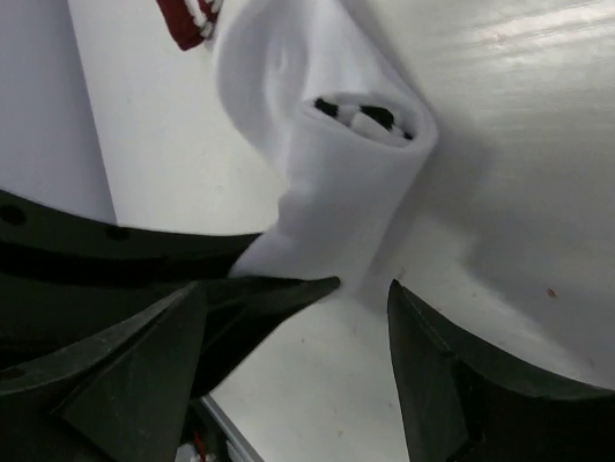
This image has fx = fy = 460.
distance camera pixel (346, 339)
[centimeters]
23.0
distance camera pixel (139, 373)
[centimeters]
9.4
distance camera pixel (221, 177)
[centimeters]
31.5
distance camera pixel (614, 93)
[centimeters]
10.5
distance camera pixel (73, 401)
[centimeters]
6.8
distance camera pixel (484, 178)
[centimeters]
14.0
